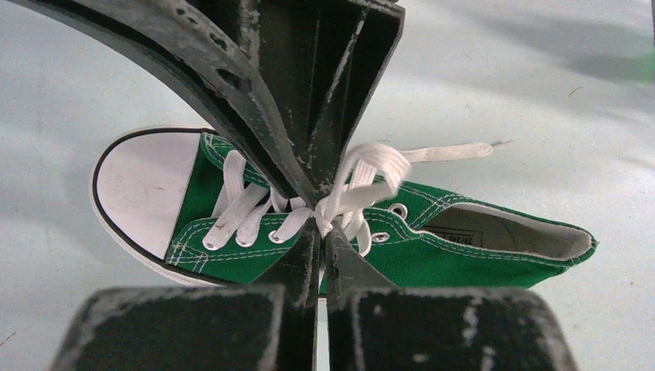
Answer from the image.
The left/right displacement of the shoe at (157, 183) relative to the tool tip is 8.6 centimetres left.
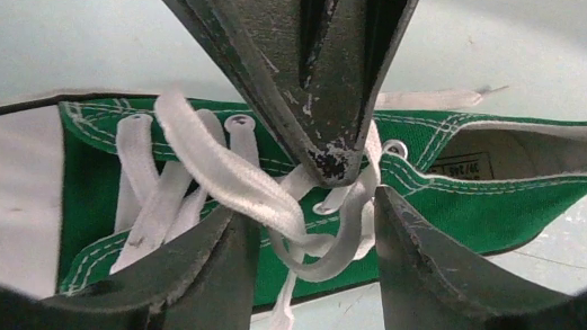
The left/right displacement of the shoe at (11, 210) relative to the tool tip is 9.9 centimetres left.
